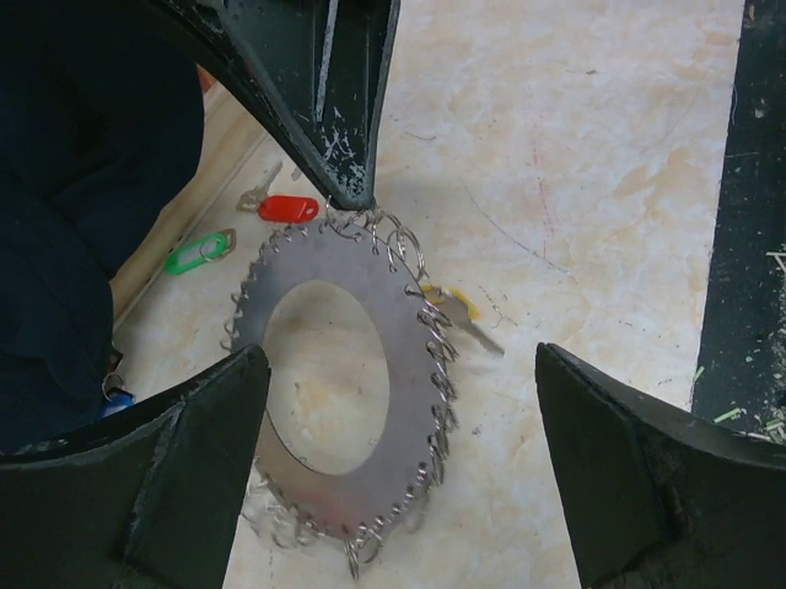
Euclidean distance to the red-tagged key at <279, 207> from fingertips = 227 millimeters
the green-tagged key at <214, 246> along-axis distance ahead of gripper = 163 millimeters
